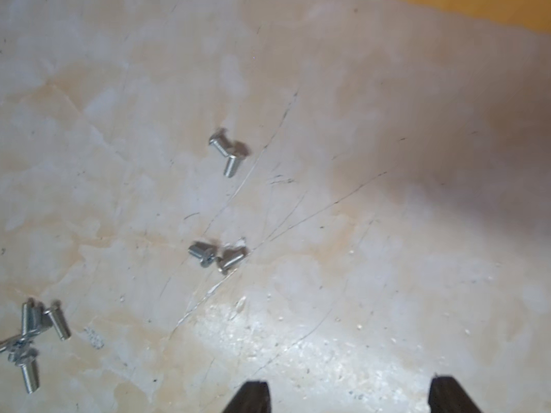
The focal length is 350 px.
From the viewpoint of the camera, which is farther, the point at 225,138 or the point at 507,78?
the point at 225,138

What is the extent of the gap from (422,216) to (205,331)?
0.15 m

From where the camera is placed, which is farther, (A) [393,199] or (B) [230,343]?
(B) [230,343]

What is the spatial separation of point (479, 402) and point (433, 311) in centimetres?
5.5

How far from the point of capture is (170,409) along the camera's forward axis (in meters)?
0.24

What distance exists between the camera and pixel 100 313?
0.25 metres

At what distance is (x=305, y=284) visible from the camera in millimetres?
209

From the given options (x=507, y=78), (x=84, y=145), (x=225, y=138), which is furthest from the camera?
(x=84, y=145)

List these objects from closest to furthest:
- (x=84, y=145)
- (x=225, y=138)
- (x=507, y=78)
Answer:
1. (x=507, y=78)
2. (x=225, y=138)
3. (x=84, y=145)

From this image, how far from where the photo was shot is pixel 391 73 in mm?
188

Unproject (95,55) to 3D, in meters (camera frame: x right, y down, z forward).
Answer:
(-0.109, -0.089, 0.246)

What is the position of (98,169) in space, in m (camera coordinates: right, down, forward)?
(-0.109, -0.022, 0.250)

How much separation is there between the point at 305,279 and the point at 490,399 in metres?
0.12

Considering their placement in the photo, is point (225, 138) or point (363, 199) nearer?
point (363, 199)

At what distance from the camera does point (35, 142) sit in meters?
0.26

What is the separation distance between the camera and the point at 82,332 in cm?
25.9

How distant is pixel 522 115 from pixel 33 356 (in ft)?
1.12

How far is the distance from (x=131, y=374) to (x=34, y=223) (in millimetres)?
113

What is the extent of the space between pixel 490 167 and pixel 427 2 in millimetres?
88

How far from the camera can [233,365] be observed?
226 millimetres

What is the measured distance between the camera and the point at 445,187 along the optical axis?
0.593 feet

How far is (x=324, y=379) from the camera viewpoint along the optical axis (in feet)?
0.68

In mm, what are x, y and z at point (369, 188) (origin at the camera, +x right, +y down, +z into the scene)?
(55, -9, 195)
